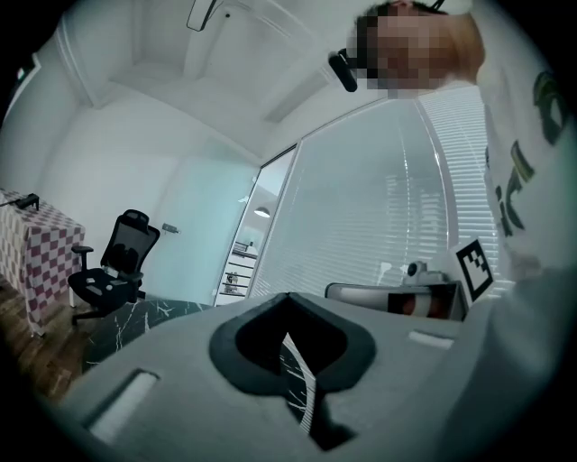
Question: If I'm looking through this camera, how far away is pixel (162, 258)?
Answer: Maybe 1.29m.

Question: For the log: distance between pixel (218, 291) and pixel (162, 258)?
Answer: The distance is about 0.90m.

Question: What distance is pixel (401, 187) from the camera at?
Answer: 0.50m, roughly.

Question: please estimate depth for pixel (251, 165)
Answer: That's 2.04m.

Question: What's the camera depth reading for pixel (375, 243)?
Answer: The depth is 0.52m.

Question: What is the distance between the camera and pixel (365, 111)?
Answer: 0.79m, roughly.

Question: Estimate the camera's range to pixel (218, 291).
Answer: 1.76m.

